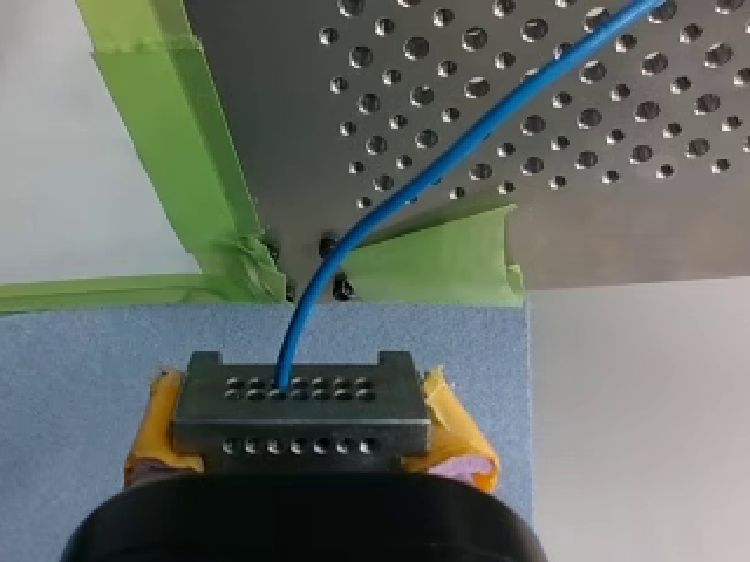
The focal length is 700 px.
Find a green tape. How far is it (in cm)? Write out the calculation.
Location: (437, 265)
Opposite edges: (349, 279), (504, 257)
Span in the image = √((504 - 349)² + (279 - 257)²) = 157 px
Actual span ≈ 7.5 cm
Depth = focal length · actual span / span in the image = 700 · 7.5 / 157 = 33.4 cm
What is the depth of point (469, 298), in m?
0.332
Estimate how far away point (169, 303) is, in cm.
40.1
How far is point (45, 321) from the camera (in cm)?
42.5
